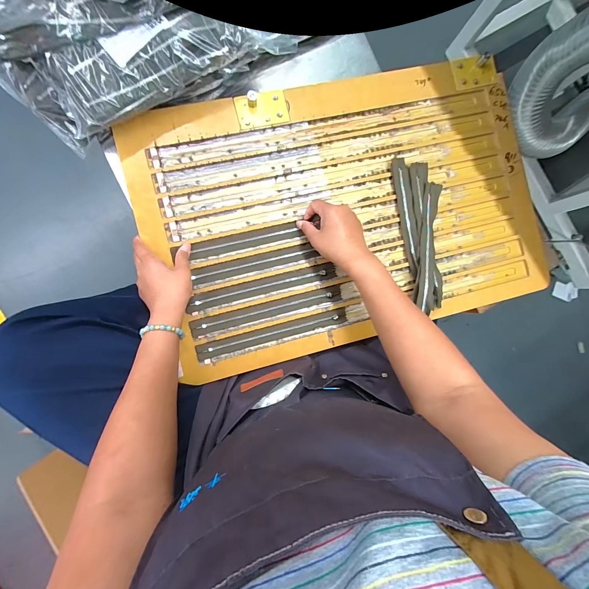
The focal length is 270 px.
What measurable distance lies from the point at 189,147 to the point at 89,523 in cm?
49.8

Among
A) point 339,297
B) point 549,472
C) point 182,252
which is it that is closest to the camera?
point 549,472

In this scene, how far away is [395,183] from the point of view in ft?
1.617

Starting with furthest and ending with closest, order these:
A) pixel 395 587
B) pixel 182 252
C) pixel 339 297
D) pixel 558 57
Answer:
pixel 558 57 → pixel 339 297 → pixel 182 252 → pixel 395 587

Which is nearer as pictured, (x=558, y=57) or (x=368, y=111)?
(x=368, y=111)

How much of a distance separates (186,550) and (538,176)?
58.51 inches

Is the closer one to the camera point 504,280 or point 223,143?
point 223,143

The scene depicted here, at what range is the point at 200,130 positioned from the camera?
45.5cm

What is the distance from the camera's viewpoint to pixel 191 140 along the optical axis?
45.5 cm

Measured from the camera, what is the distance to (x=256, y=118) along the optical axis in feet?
1.537

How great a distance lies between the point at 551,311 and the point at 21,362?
175.8 centimetres

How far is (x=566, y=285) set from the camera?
3.909 feet

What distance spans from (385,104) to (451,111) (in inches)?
5.29

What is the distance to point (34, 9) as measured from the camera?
0.329m

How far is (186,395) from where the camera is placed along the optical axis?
424 millimetres

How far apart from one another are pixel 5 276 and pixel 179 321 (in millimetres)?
1054

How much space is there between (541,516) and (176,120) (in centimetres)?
61.9

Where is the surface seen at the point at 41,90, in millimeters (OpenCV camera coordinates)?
(-351, -284, 379)

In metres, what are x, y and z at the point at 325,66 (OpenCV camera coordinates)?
(0.057, -0.422, 0.505)

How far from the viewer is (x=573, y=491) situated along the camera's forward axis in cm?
19.2

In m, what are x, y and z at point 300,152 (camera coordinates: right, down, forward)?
(0.010, -0.249, 0.479)

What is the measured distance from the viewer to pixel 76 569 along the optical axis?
8.35 inches

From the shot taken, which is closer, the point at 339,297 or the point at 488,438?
the point at 488,438
